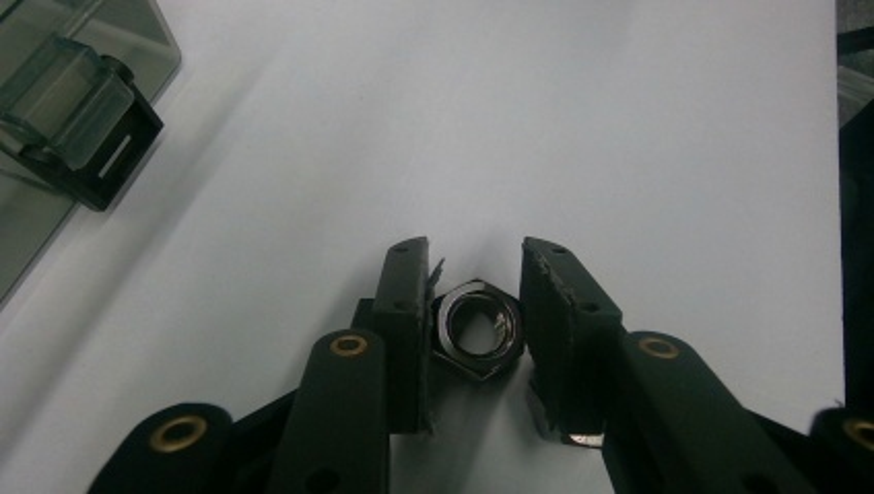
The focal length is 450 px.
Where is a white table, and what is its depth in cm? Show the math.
Position in the image: (516, 124)
Edge pixels: (53, 248), (837, 232)
Size in the image = √((837 - 53)² + (248 - 232)²) = 784 px
Real size ≈ 22.2 cm
Distance = focal length · real size / size in the image = 450 · 22.2 / 784 = 12.7 cm
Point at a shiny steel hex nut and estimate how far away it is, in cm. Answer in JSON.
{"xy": [475, 330], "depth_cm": 9.9}
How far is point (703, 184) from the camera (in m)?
0.141
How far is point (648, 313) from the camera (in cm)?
12.2
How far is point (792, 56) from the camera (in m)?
0.170
